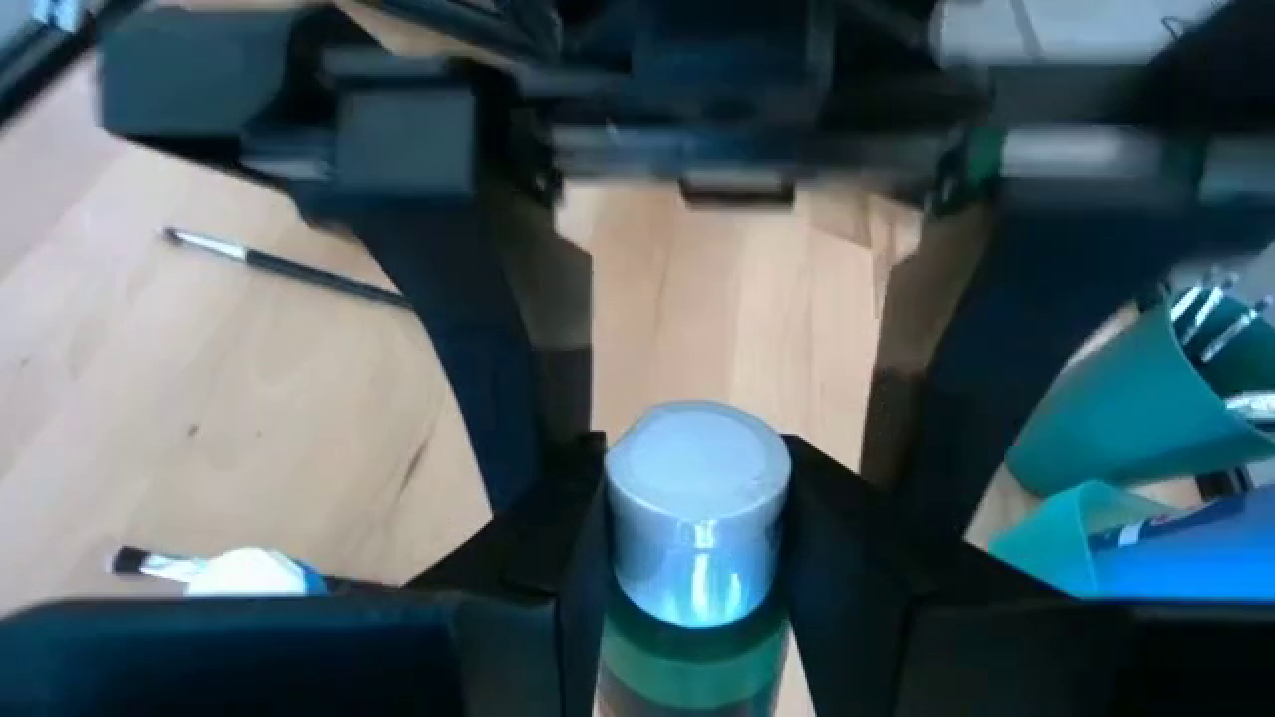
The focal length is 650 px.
The white cap @ (698,461) has a width of 2 cm.
Along its longest axis, the white cap @ (698,461) measures 3 cm.
